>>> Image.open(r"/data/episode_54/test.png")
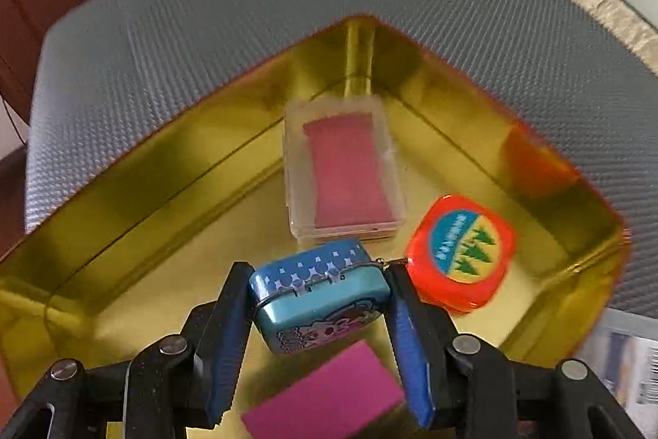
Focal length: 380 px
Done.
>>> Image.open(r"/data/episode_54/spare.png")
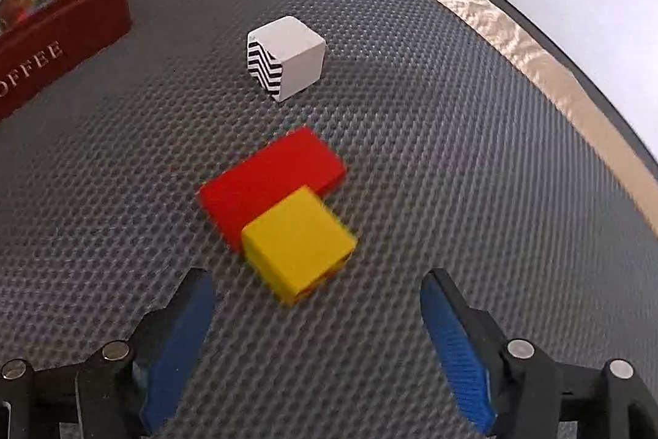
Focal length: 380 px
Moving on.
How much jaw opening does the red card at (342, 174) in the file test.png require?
3.1 centimetres
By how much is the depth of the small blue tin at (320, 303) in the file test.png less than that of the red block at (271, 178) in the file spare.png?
6.7 centimetres
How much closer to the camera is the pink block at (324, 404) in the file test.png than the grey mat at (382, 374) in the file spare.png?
2.7 centimetres
